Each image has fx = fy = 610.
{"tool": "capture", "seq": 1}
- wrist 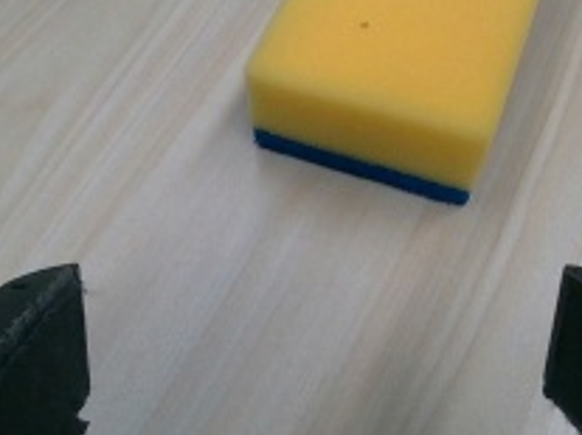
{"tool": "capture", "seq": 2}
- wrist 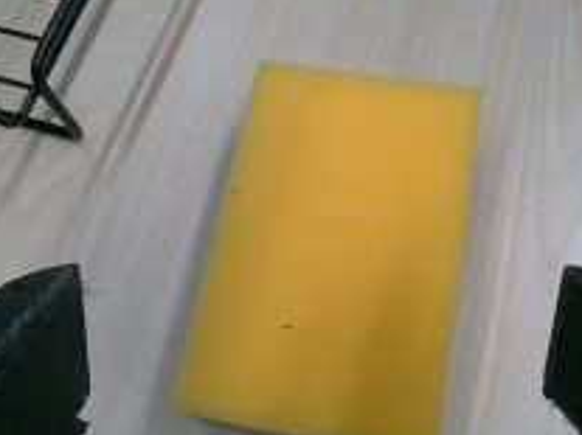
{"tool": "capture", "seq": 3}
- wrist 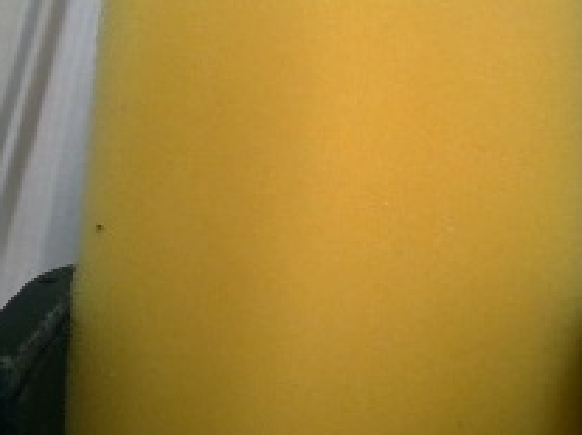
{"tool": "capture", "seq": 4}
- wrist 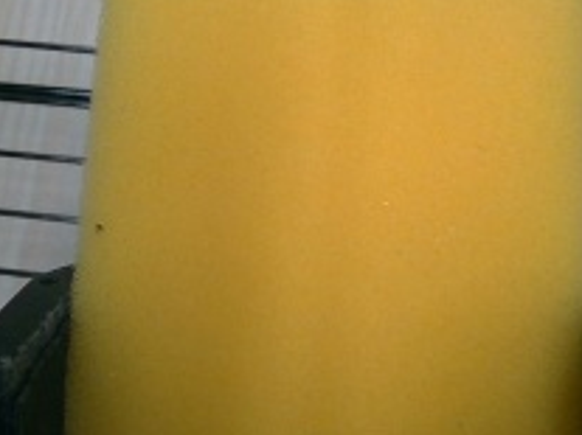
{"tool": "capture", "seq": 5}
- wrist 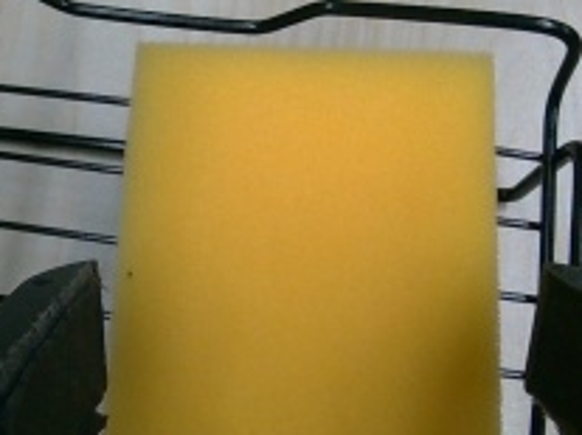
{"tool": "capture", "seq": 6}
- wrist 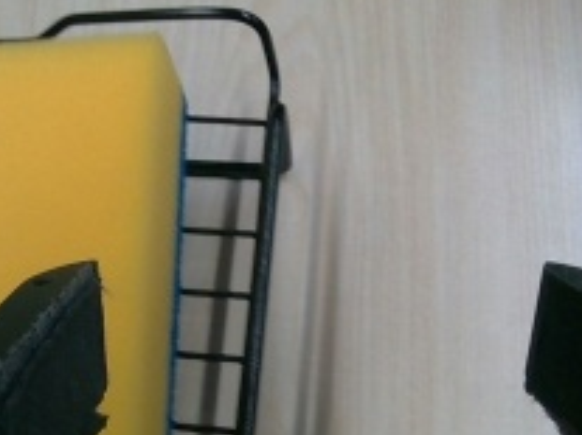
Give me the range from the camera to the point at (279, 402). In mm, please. 182mm
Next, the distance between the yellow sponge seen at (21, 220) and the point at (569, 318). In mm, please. 119mm
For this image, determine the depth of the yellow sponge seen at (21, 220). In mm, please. 143mm
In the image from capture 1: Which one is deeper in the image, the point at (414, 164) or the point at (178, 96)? The point at (178, 96)
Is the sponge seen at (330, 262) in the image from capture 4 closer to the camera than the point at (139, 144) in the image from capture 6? Yes
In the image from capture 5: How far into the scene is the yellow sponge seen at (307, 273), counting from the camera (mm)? 111mm
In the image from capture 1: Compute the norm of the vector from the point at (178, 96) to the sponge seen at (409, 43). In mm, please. 80mm
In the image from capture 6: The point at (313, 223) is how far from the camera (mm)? 204mm
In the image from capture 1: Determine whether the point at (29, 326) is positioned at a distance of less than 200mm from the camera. Yes
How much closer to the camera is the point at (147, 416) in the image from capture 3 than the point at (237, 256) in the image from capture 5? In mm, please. 37mm
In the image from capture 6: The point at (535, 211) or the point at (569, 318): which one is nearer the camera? The point at (569, 318)
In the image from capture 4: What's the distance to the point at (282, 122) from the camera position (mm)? 78mm
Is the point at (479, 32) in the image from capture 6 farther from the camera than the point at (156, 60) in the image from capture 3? Yes
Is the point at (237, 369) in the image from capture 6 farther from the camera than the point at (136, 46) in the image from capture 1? No
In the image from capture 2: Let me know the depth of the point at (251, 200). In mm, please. 173mm
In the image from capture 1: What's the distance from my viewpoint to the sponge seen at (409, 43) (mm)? 170mm
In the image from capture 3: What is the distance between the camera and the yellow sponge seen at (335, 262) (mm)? 76mm
